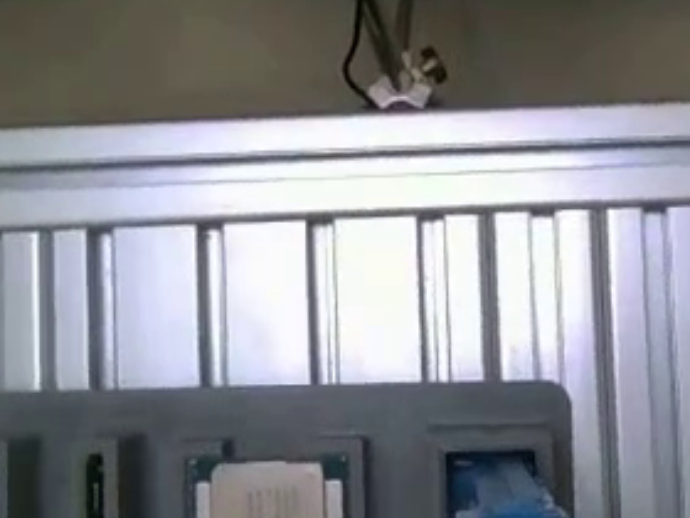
In the real scene, the spot at <208, 33> and the spot at <686, 62> are separated by 59 cm, point to point.
The vector from the spot at <580, 188> to the spot at <240, 8> has a length of 97 cm.
The spot at <686, 62> appears at a camera distance of 115 cm.
Depth comparison of the spot at <407, 437> and the spot at <240, 8>: the farther is the spot at <240, 8>.
The z-distance from the camera to the spot at <208, 33> is 125 cm.
